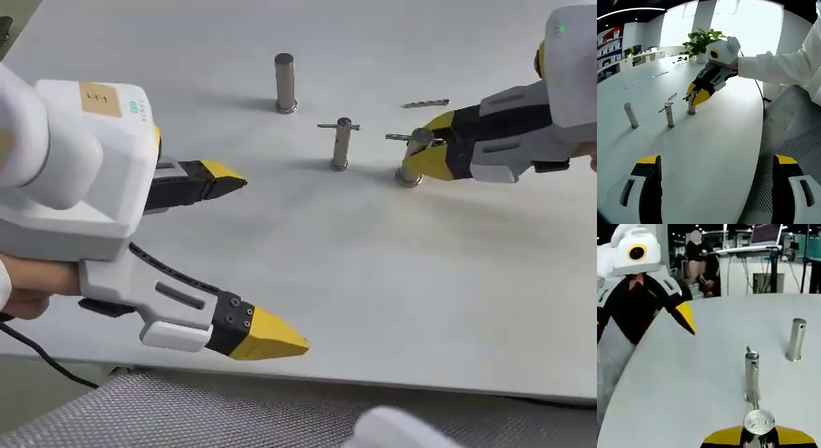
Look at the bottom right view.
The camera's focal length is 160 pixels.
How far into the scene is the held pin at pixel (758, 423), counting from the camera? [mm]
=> 91 mm
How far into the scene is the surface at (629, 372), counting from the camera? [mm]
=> 262 mm
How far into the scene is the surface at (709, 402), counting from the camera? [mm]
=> 184 mm
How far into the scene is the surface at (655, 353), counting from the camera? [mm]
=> 303 mm
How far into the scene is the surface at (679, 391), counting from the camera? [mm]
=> 209 mm
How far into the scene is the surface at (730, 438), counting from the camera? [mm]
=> 84 mm
